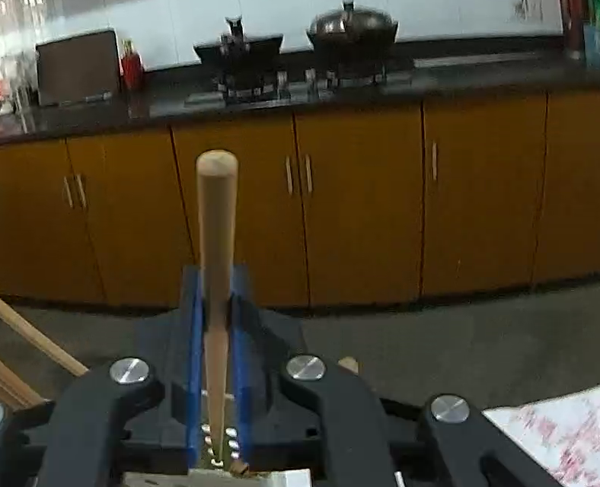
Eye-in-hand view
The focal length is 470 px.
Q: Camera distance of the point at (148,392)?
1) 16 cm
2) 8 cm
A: 2
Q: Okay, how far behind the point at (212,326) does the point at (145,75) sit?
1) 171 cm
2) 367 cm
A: 1
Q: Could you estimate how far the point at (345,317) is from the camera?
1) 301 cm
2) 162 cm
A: 2
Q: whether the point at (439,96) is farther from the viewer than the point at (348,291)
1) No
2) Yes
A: 1
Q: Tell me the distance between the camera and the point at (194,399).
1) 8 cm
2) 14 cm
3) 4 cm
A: 1
